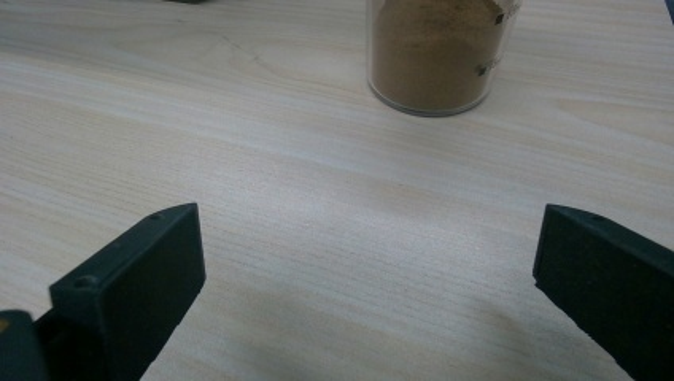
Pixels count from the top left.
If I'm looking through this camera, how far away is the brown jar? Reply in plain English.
The camera is 0.194 m from the brown jar.
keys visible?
nope
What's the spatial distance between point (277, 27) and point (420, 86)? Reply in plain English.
Estimated: 0.163 m.
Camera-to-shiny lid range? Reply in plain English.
I'd need a view that shows the shiny lid, and this one doesn't.
